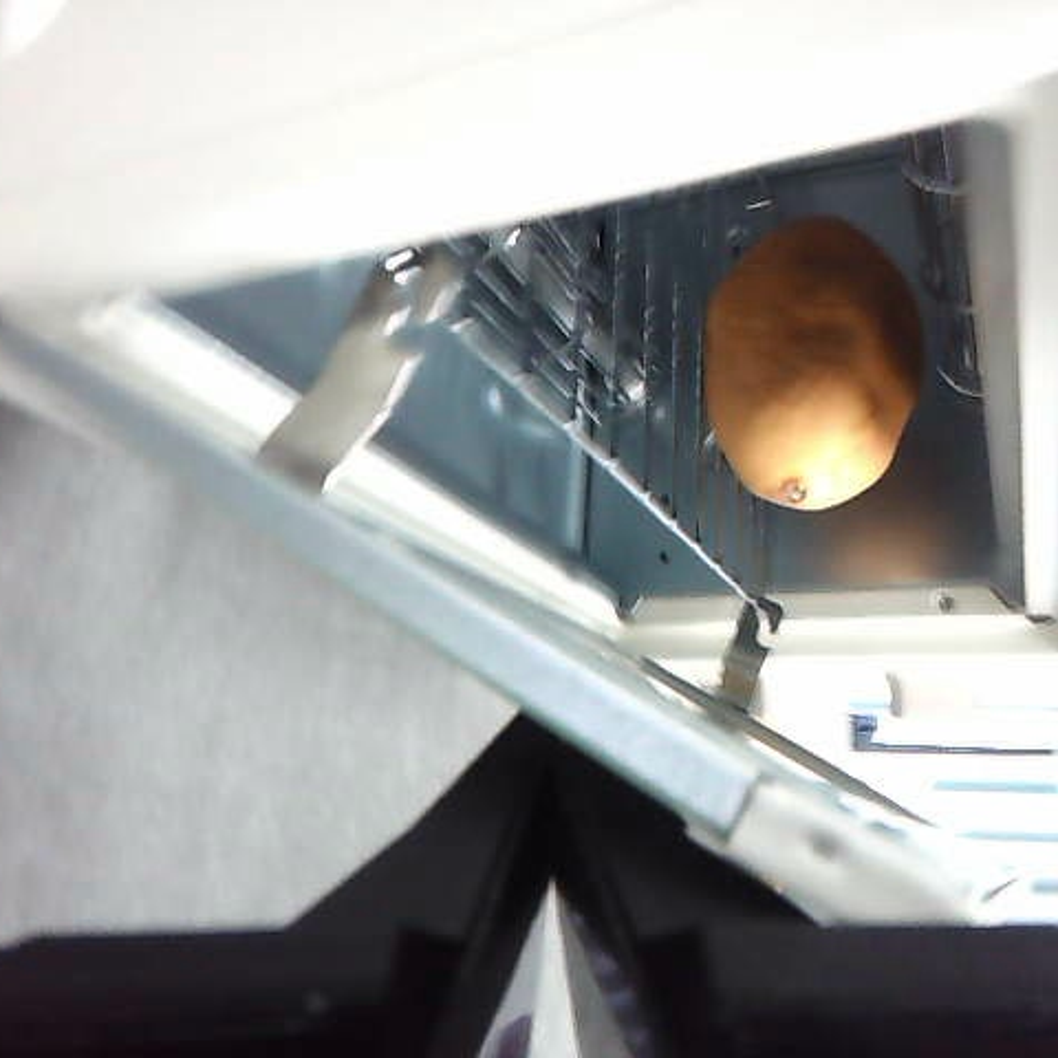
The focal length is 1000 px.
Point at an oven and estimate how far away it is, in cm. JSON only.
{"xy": [488, 91], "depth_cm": 10.1}
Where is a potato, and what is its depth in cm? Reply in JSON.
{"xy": [812, 364], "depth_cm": 26.0}
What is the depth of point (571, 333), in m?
0.37
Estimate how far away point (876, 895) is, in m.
0.08
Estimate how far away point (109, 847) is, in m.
0.22
